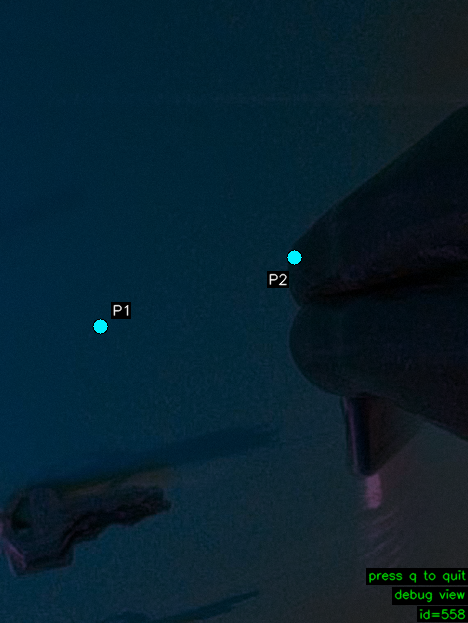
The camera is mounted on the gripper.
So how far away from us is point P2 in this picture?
Approximately 10.0 centimetres.
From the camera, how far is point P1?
Approximately 16.9 centimetres.
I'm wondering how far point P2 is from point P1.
Approximately 8.2 centimetres.
